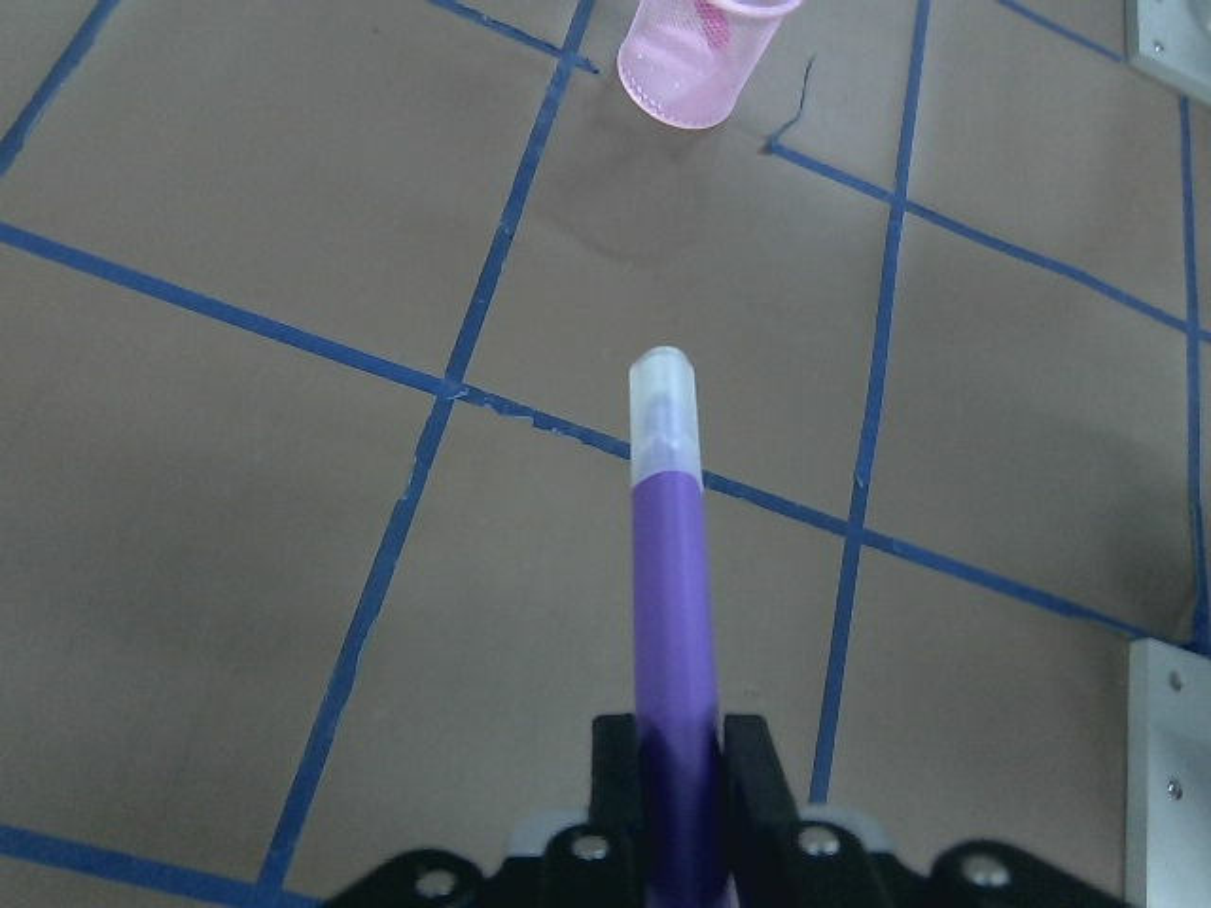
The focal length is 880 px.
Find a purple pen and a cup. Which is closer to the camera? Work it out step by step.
Purple pen: at (674, 627), depth ≈ 16.4 cm
Cup: at (701, 57), depth ≈ 50.0 cm
Comparison: 16.4 < 50.0
Closer: purple pen
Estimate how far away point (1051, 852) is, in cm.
48.3
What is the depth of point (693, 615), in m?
0.166
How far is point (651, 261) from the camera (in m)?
0.521
